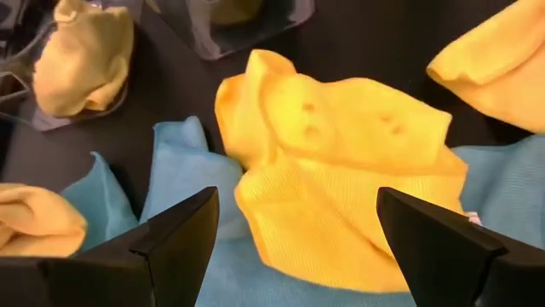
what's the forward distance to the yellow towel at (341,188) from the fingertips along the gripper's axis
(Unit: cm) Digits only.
6.5
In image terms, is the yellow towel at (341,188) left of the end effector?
No.
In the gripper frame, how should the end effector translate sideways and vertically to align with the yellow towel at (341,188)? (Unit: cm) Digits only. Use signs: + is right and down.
3.3, 2.5
